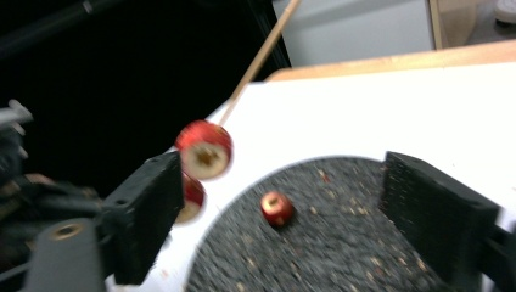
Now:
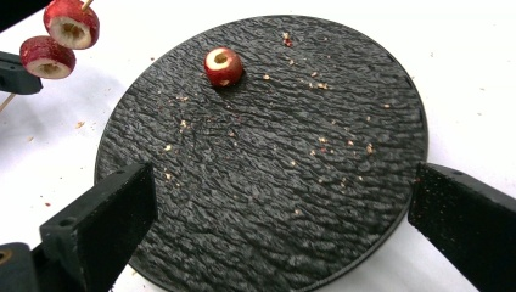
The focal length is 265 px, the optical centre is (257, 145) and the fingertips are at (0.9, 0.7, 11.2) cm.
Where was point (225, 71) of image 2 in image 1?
[278, 210]
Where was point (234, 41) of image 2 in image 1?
[281, 185]
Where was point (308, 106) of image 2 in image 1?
[354, 230]
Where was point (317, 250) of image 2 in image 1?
out of view
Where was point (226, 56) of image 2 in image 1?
[276, 198]
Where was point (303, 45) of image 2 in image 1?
[337, 178]
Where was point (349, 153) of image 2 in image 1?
[403, 270]
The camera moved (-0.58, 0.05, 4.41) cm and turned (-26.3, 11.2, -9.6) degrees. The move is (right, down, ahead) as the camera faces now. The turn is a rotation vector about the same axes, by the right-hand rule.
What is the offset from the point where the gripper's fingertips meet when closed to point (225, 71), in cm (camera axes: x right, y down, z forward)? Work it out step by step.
In image 1: (278, 210)
Lens distortion: small, but there's too little parallax to triangulate reliably
Estimated depth ≈ 19.3 cm
Right of the camera = (x − centre x) × depth ÷ focal length = (225 − 257) × 19.3 ÷ 265 = -2.3 cm
Down from the camera = (y − centre y) × depth ÷ focal length = (71 − 145) × 19.3 ÷ 265 = -5.4 cm
From the fingertips = (right, down, depth) − fingertips = (-2.3, -5.4, 19.3) − (0.9, 0.7, 11.2) = (-3.2, -6.1, 8.1) cm
Would the fingertips close on that exact spot? no
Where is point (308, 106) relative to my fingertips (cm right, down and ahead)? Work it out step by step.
In image 1: (354, 230)
Lens distortion: small
Without the rotation = (354, 230) rotated by (26.3, -11.2, 9.6) degrees = (291, 114)
Parallax in x = 291 − 308 = -17 px
Pixels from centre = 291 − 257 = 34 px
Depth = (focal length × move right − pixels from centre × move ahead) ÷ parallax = (265 × (-0.58) − 34 × 4.41) ÷ (-17) = (-153.7 − 149.94) ÷ (-17) = -303.64 ÷ (-17) = 17.9 cm
Right of the camera = (x − centre x) × depth ÷ focal length = (308 − 257) × 17.9 ÷ 265 = 3.4 cm
Down from the camera = (y − centre y) × depth ÷ focal length = (106 − 145) × 17.9 ÷ 265 = -2.6 cm
From the fingertips = (right, down, depth) − fingertips = (3.4, -2.6, 17.9) − (0.9, 0.7, 11.2) = (2.5, -3.3, 6.7) cm
Would the fingertips close on that exact spot? no
